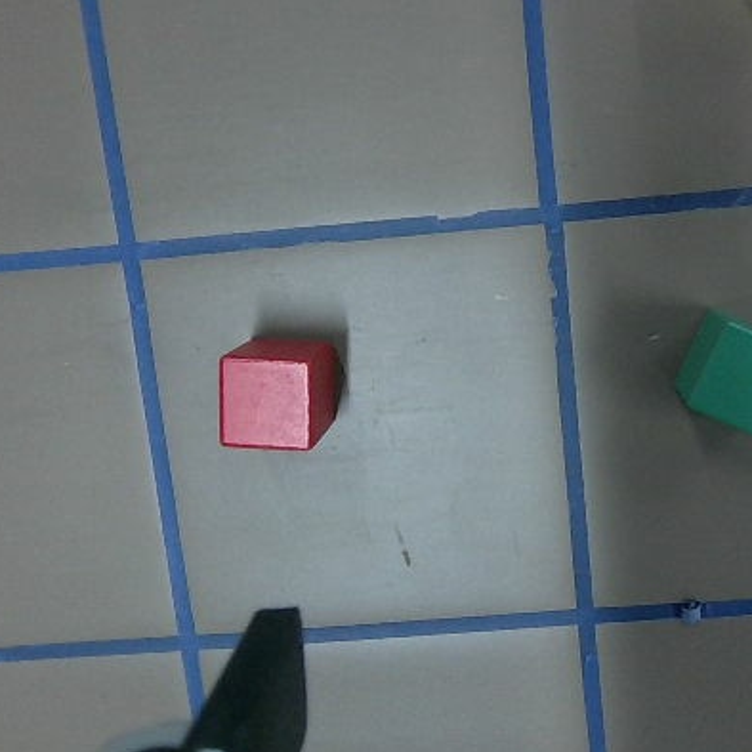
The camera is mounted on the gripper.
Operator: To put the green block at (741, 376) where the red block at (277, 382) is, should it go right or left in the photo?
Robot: Left.
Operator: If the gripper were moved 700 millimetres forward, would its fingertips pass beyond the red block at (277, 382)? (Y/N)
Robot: Y.
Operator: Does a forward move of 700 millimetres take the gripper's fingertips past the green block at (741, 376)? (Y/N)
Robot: Y.
